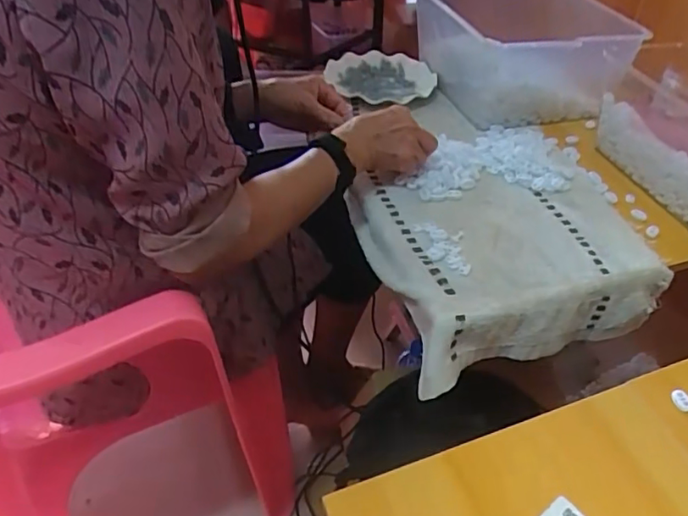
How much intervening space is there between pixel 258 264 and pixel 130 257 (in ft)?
0.550

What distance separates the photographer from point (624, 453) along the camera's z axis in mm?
459

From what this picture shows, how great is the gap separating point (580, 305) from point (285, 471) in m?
0.523

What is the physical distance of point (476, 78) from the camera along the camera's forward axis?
2.712ft

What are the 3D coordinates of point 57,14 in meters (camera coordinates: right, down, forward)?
(-0.185, -0.160, 0.418)

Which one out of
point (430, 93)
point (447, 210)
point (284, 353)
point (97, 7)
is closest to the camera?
point (97, 7)

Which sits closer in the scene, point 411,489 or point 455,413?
point 411,489

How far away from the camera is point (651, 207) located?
0.732m

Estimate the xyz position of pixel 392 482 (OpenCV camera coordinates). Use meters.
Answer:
(0.039, 0.175, 0.436)

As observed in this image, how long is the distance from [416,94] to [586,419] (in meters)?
0.583

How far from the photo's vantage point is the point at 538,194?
71.0cm

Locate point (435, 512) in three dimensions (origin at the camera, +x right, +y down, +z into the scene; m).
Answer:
(0.072, 0.198, 0.429)

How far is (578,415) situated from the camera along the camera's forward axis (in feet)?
1.553

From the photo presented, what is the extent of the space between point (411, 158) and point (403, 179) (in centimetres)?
3.4

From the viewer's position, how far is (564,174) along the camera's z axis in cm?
72.7

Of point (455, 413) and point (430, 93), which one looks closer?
point (455, 413)

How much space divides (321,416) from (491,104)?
1.877ft

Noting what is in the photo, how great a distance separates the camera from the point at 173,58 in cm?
44.1

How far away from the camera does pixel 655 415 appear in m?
0.472

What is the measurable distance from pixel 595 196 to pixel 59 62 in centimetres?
59.0

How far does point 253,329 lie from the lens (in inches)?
26.87

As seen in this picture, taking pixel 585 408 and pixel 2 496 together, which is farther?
pixel 2 496

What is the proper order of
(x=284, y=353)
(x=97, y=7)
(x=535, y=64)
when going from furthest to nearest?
(x=284, y=353)
(x=535, y=64)
(x=97, y=7)
